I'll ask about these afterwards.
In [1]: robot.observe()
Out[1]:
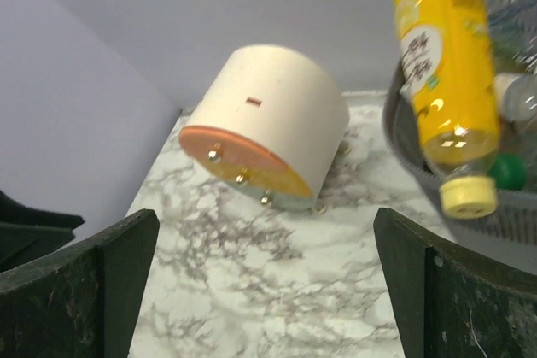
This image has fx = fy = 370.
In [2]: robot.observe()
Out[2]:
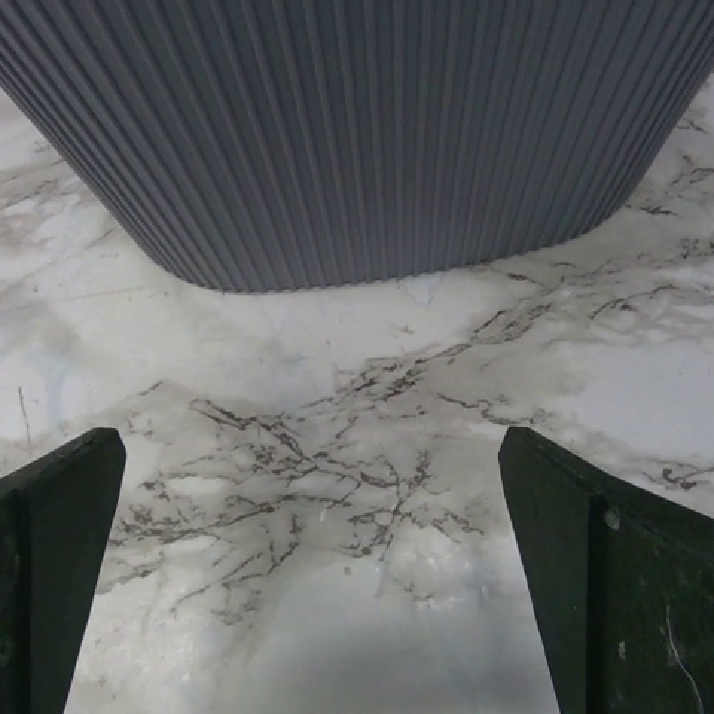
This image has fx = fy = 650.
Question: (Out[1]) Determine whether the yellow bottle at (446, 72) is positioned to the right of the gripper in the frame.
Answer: Yes

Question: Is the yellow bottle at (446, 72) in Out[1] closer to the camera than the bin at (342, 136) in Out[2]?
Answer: No

